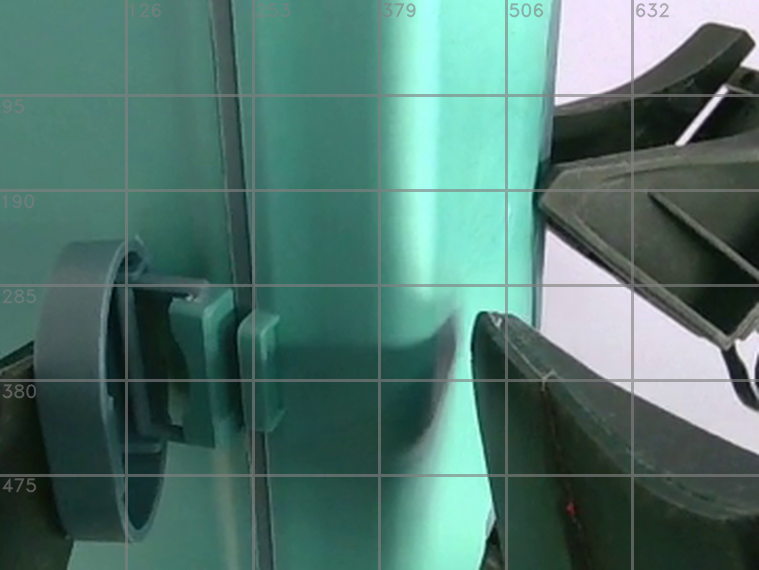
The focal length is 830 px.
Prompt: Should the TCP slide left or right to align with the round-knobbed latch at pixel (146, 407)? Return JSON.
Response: {"estimate": "left"}

